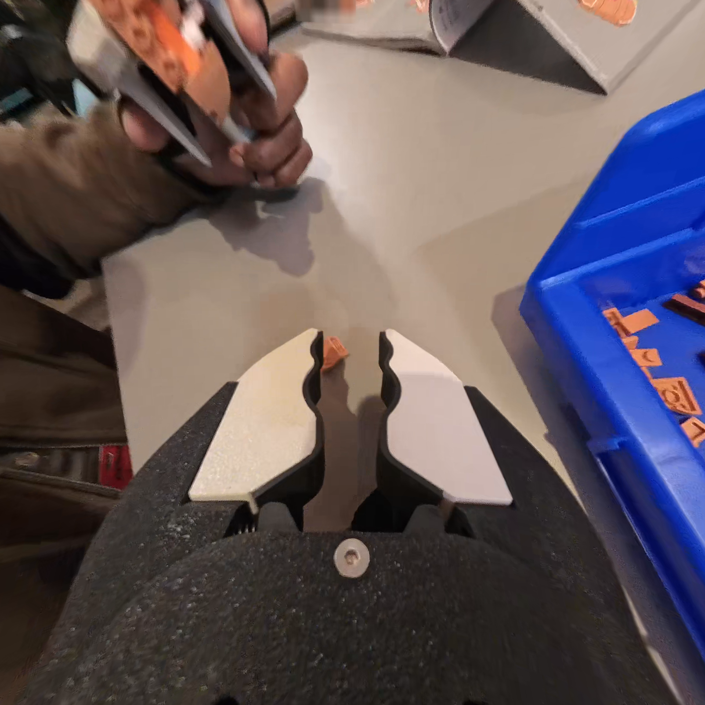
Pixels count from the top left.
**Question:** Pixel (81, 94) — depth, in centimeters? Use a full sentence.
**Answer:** The estimated depth of pixel (81, 94) from the camera is 47 centimeters.

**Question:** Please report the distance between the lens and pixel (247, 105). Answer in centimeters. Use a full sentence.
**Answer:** In camera coordinates, pixel (247, 105) has a depth of 17 centimeters.

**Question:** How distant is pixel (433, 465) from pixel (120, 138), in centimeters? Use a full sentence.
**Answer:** Pixel (120, 138) and pixel (433, 465) sit about 31 centimeters from each other.

